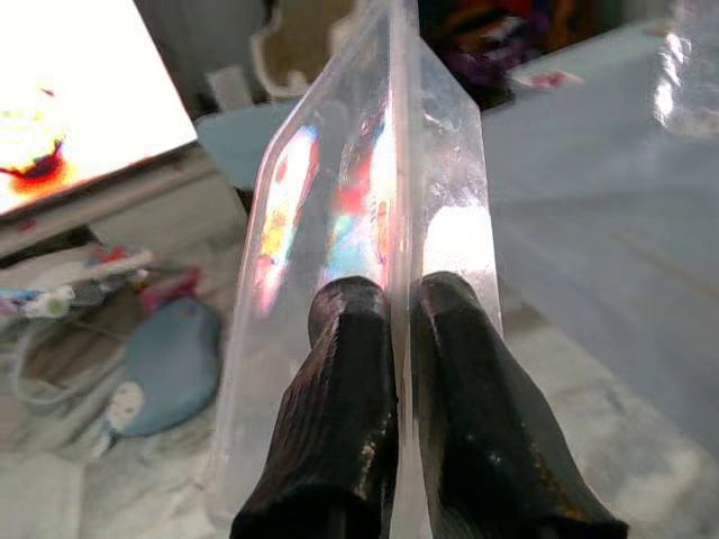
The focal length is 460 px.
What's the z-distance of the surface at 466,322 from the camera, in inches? 2.9 inches
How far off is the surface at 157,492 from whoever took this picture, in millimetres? 997 millimetres
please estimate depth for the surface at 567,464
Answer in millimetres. 62 millimetres
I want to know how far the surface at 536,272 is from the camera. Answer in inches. 9.6 inches
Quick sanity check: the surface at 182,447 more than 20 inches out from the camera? yes
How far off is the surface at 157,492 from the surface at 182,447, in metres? 0.105 metres
